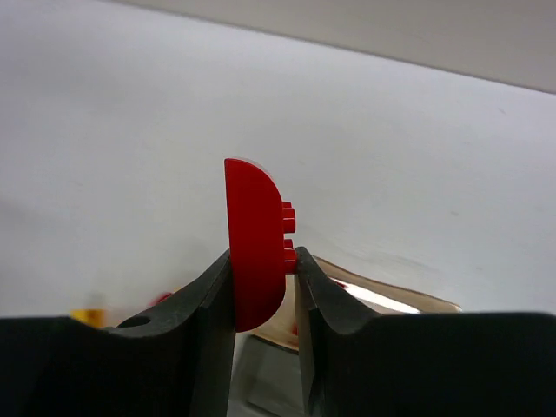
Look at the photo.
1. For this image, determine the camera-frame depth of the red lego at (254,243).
roughly 122 mm
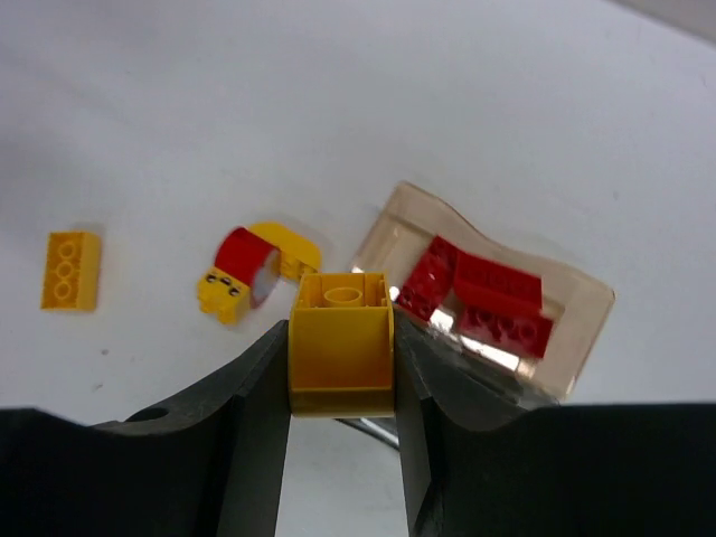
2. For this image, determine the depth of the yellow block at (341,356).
roughly 132 mm
